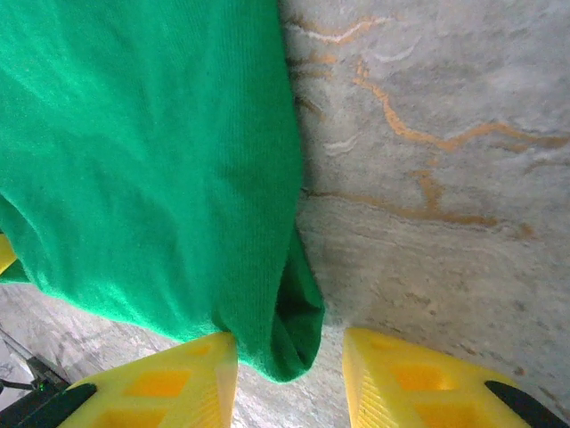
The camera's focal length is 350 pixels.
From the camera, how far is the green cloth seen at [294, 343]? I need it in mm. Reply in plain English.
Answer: The depth of the green cloth seen at [294, 343] is 97 millimeters.
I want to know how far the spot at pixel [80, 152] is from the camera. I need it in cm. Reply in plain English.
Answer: The spot at pixel [80, 152] has a depth from the camera of 13.6 centimeters.
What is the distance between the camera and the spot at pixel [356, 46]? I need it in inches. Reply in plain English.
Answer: From the lens, the spot at pixel [356, 46] is about 2.6 inches away.
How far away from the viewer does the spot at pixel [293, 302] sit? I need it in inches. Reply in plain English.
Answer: Relative to the camera, the spot at pixel [293, 302] sits at a depth of 3.8 inches.
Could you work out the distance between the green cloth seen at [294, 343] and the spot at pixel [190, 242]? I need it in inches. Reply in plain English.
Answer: The distance from the green cloth seen at [294, 343] to the spot at pixel [190, 242] is 1.7 inches.
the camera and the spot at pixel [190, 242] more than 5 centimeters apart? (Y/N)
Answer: Y
